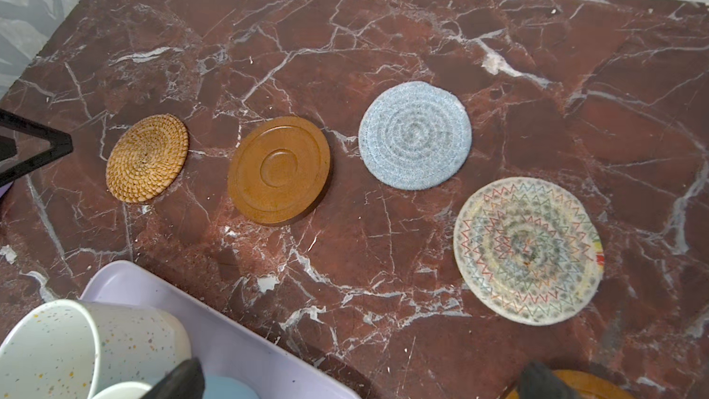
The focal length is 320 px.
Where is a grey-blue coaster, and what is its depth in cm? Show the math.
Position in the image: (413, 130)
Endpoints: (364, 115), (465, 158)
Size in the image = √((465 − 364)² + (158 − 115)²) = 110 px
True size ≈ 10.6 cm
Distance = focal length × true size ÷ size in the image = 320 × 10.6 ÷ 110 = 30.8 cm
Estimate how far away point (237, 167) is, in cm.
33.0
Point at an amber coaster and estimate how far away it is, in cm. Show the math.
Position in the image: (281, 159)
Endpoints: (251, 219), (307, 121)
Size in the image = √((307 − 251)² + (219 − 121)²) = 113 px
True size ≈ 10.8 cm
Distance = focal length × true size ÷ size in the image = 320 × 10.8 ÷ 113 = 30.6 cm
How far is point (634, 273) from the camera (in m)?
0.231
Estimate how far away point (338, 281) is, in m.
0.276
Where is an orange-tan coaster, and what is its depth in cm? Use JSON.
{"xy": [148, 156], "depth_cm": 37.2}
